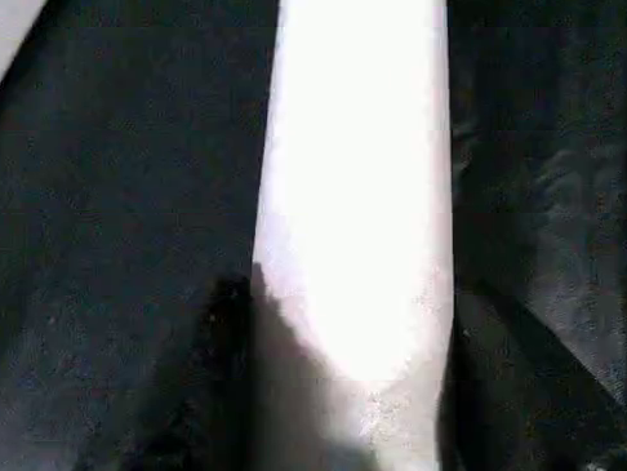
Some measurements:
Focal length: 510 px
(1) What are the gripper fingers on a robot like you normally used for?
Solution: They are normally used for grasping and holding objects.
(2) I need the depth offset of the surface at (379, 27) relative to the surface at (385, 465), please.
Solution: 0.030 meters
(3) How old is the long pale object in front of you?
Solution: I can't tell its age from the photo.
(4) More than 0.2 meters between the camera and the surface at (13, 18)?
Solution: no
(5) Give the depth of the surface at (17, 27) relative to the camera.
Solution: 0.154 meters
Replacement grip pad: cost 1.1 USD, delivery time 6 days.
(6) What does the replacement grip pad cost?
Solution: The replacement grip pad costs 1.1 USD.
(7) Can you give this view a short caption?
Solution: Bright pale strip against a dark background
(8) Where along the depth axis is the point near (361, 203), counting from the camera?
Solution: 0.093 meters
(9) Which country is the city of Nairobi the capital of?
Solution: Nairobi is the capital of Kenya.
